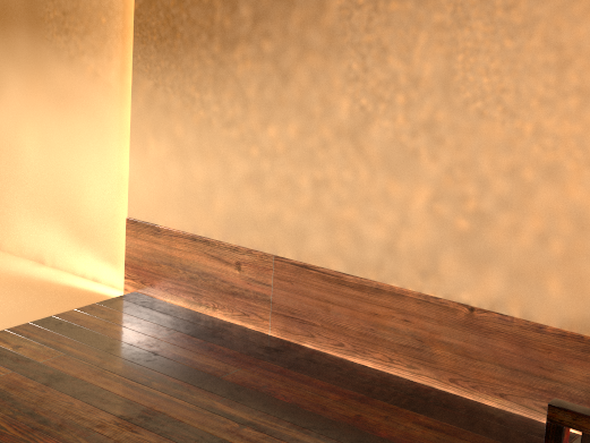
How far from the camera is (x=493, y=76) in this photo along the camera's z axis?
325 centimetres

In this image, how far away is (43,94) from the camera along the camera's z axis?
4.60 meters

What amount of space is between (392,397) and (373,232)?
1.88 ft

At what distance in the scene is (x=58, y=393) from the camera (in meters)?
3.25

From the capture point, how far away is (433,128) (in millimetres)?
3401

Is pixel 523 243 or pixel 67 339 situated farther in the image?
pixel 67 339

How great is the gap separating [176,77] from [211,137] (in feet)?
0.98

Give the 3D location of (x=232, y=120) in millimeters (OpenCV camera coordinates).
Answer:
(-244, -394, 3901)

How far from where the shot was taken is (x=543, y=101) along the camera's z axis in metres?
3.17

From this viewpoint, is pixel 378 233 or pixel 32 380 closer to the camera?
pixel 32 380

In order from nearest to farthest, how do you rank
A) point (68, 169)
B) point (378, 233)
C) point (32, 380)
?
point (32, 380) → point (378, 233) → point (68, 169)

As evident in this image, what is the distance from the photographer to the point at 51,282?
4.52m

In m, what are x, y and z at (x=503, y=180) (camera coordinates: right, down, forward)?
(0.67, -0.13, 3.29)

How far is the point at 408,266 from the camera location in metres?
3.54

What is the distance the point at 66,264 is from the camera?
4683 mm

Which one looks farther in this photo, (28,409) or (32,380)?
(32,380)

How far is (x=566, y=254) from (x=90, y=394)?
1579mm

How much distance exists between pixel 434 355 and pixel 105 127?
1805 millimetres

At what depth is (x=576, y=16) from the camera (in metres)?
3.06

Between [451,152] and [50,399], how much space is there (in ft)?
5.04

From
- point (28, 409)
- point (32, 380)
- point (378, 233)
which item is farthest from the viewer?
point (378, 233)

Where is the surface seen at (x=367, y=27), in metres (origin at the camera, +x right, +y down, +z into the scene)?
(0.25, -0.67, 3.49)

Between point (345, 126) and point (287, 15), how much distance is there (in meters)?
0.48
